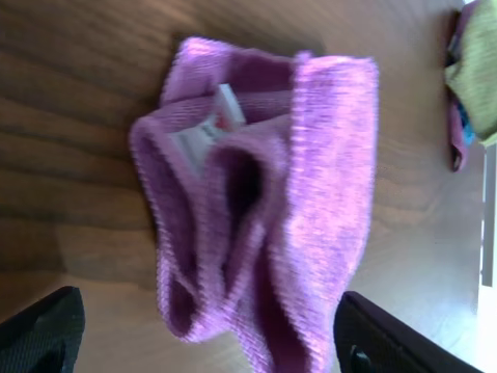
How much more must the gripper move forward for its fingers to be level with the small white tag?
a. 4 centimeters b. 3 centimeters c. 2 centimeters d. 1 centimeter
a
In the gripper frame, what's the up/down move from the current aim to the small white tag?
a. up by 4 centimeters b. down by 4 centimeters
a
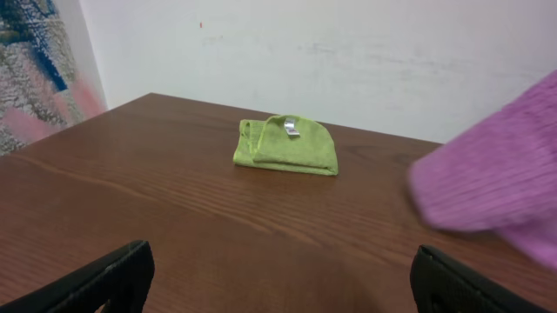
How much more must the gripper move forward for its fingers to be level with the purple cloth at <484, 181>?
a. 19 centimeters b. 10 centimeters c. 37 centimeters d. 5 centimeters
a
